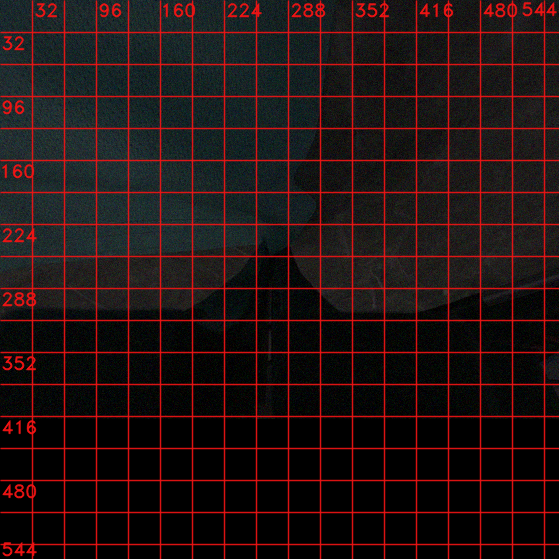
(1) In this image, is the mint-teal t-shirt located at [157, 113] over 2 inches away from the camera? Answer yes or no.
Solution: Yes
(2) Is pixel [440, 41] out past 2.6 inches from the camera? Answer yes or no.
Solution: Yes
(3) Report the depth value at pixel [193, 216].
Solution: 5.3 inches
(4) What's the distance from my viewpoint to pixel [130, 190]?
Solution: 4.7 inches
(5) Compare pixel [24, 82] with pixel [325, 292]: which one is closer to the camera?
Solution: Pixel [24, 82]
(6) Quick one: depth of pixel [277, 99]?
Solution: 3.9 inches
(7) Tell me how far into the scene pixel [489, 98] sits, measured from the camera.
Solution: 4.2 inches
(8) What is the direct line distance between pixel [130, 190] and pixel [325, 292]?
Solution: 4.5 inches
